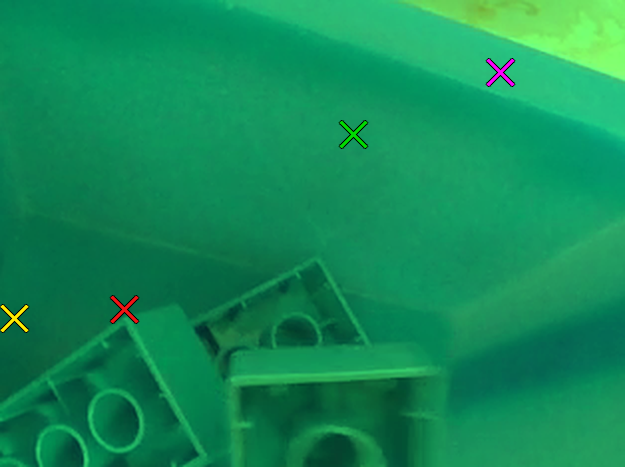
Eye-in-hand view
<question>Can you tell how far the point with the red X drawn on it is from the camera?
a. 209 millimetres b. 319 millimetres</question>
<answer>a.</answer>
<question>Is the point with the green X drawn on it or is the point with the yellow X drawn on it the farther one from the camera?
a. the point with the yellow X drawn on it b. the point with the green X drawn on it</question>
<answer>a.</answer>
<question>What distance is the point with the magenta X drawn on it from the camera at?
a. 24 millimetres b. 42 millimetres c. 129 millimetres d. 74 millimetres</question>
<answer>c.</answer>
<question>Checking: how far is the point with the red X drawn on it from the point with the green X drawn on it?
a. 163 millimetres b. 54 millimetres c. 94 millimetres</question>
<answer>c.</answer>
